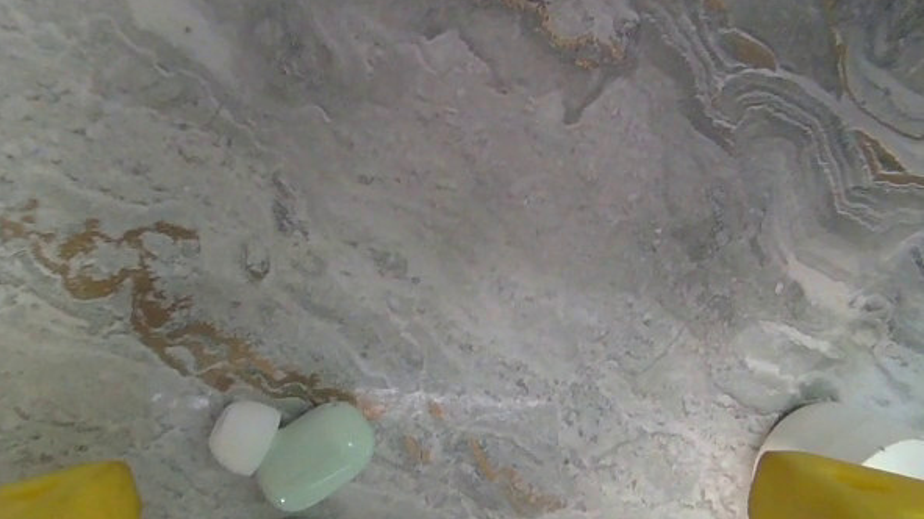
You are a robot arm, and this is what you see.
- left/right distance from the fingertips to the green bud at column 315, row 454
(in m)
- left 0.02 metres
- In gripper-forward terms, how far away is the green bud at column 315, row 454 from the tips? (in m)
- 0.01 metres
